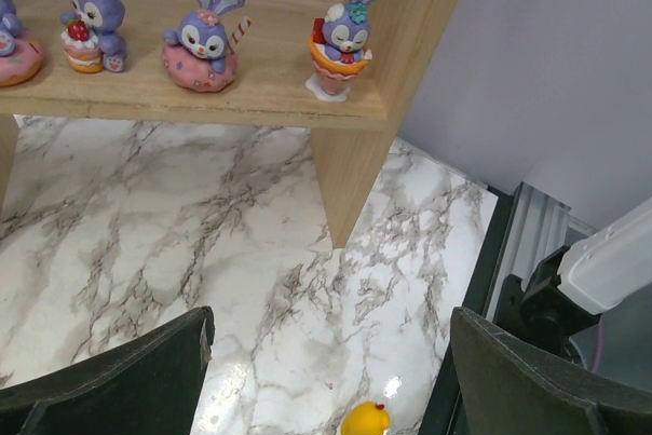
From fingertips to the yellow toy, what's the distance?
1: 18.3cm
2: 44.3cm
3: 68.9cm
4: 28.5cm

4: 28.5cm

